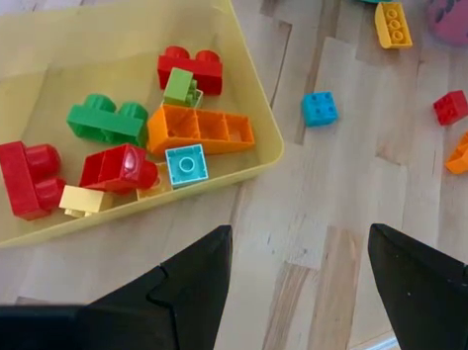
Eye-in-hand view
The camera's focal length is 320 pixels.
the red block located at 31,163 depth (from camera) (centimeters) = 27.8
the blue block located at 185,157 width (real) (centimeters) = 3.2
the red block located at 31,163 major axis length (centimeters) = 6.3
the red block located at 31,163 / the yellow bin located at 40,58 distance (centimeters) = 11.8
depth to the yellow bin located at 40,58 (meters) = 0.319
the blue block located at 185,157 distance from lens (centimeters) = 28.8
